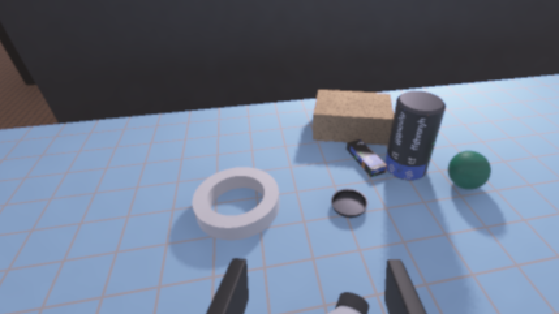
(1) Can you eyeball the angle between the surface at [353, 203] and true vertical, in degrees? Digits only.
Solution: 88
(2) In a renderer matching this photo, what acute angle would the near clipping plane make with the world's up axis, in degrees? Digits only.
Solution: 38
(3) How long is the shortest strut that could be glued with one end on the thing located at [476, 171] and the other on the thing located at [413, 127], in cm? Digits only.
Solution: 2.6
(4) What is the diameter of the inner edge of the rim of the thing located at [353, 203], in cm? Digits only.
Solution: 4.7
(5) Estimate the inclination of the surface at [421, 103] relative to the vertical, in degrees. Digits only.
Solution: 89
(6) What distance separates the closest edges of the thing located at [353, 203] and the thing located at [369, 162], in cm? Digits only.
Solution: 4.6
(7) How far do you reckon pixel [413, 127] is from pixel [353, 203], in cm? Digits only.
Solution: 13.3
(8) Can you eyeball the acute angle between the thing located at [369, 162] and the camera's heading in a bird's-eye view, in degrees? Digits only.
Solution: 17
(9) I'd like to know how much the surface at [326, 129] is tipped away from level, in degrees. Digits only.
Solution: 90
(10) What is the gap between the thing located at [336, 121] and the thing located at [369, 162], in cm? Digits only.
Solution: 0.7
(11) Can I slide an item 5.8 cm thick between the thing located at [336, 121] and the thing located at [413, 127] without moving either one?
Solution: no
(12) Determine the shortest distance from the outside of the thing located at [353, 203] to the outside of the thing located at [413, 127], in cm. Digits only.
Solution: 7.0
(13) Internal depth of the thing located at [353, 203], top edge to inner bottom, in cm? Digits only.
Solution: 0.8
